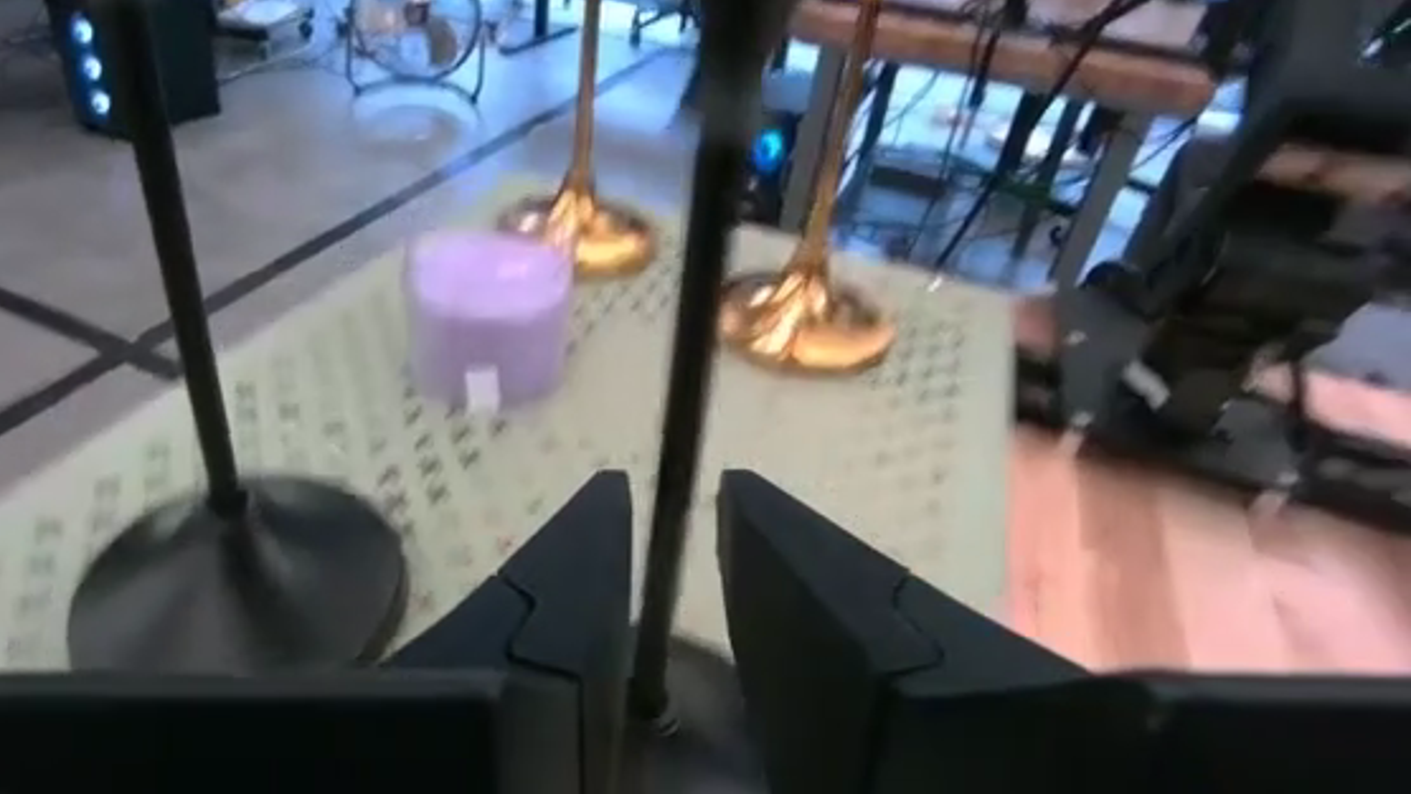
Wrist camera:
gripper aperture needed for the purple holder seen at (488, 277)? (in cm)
4.7 centimeters

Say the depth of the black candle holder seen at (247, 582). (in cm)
16.8 centimeters

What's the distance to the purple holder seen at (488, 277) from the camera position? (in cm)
24.3 centimeters

